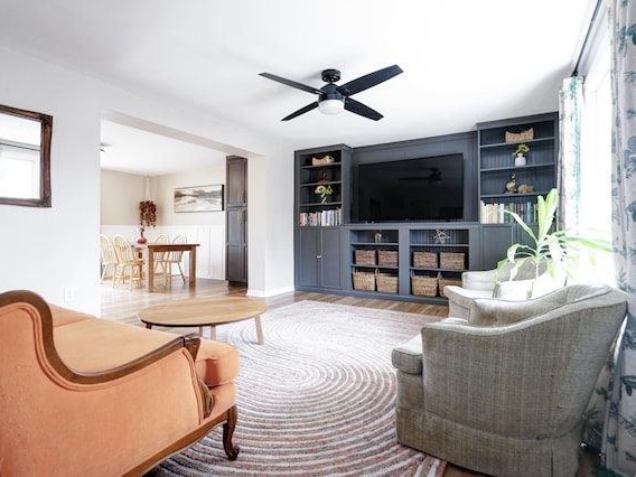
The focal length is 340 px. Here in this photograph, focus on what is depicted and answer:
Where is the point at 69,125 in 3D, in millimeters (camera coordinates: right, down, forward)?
(-2127, -964, 2944)

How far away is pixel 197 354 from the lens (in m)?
1.34

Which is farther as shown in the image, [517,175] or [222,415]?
[517,175]

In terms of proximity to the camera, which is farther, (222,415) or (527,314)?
(527,314)

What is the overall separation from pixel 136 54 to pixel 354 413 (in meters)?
2.98

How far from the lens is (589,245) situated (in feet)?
6.21

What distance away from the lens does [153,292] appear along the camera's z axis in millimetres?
5418

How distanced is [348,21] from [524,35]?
4.10 ft

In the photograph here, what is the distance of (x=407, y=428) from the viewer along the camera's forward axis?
1.51m

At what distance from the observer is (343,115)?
4.03m

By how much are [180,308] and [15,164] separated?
5.60 ft

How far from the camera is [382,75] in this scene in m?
2.52

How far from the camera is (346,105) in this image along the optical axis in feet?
10.1

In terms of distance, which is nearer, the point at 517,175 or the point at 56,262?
the point at 56,262

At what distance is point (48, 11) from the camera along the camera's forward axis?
85.8 inches

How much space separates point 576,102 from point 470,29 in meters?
1.10

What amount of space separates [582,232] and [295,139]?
369 centimetres

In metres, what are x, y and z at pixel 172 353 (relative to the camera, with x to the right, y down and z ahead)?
(-0.49, 0.39, 1.16)

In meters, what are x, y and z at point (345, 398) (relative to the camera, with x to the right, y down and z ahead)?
(0.16, 0.93, 2.00)

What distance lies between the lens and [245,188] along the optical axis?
241 inches

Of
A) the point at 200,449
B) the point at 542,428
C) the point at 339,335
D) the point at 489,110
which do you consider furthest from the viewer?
the point at 489,110

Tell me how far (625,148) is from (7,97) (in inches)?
150

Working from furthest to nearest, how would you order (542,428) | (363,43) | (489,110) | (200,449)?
1. (489,110)
2. (363,43)
3. (200,449)
4. (542,428)
